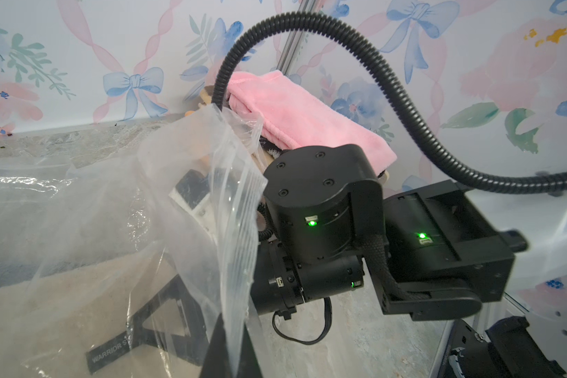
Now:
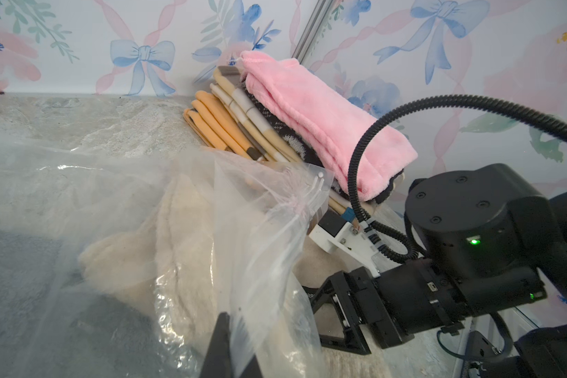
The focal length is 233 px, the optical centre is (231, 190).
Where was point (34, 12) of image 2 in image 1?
[33, 62]
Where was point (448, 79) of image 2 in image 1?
[426, 78]
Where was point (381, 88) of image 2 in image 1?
[364, 89]
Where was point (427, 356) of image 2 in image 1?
[409, 346]
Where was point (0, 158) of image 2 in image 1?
[14, 198]
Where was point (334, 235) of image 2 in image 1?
hidden
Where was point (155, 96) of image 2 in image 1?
[148, 118]
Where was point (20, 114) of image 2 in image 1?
[28, 154]
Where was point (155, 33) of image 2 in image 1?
[143, 62]
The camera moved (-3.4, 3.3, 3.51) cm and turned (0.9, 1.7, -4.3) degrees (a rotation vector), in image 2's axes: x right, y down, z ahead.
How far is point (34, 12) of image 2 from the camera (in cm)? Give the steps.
Same point in image 1: (33, 62)
Lens distortion: small, but non-square pixels can throw off triangulation
Depth by eye ~ 37.2 cm
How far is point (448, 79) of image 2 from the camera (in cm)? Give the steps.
Same point in image 1: (426, 78)
Lens distortion: small, but non-square pixels can throw off triangulation
Depth by eye ~ 53.2 cm
